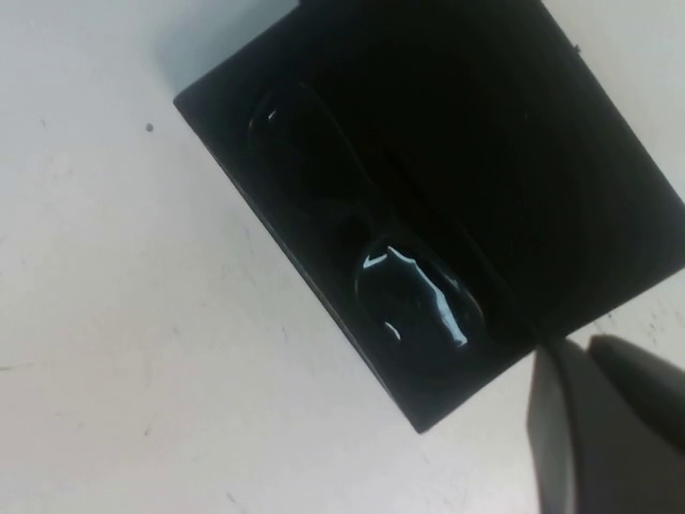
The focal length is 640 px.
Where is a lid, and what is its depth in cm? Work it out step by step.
Position in the image: (514, 150)
Endpoints: (302, 276), (585, 65)
Size in the image = √((585 - 302)² + (276 - 65)²) = 353 px
True size ≈ 13.3 cm
Depth = focal length × true size / size in the image = 640 × 13.3 / 353 = 24.1 cm
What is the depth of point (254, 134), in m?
0.253
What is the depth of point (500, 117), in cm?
24.4
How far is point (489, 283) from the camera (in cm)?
25.3
